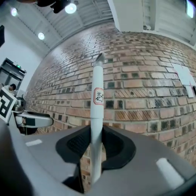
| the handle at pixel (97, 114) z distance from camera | 0.097 m. |
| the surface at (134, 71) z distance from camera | 0.330 m. |
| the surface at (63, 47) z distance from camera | 1.272 m. |
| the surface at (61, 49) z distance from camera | 1.255 m. |
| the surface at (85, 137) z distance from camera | 0.082 m. |
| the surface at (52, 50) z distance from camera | 2.483 m. |
